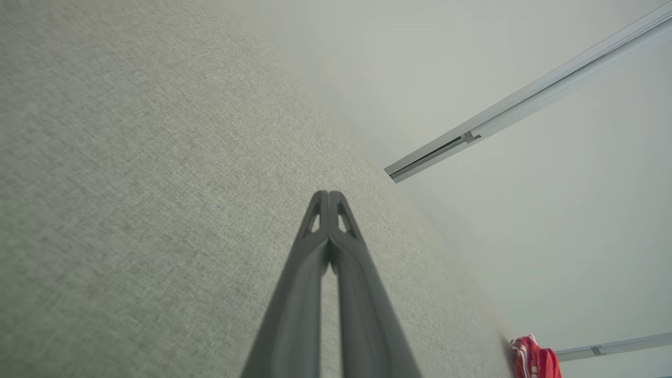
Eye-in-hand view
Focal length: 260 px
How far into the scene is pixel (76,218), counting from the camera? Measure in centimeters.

Maybe 11 centimeters.

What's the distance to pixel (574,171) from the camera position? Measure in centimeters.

I'd say 65 centimeters.

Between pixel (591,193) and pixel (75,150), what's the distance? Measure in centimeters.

Best guess: 99 centimeters.

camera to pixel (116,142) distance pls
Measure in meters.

The depth is 0.13 meters.

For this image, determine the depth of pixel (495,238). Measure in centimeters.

Somewhere near 82 centimeters.

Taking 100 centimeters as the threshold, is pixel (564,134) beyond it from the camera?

no

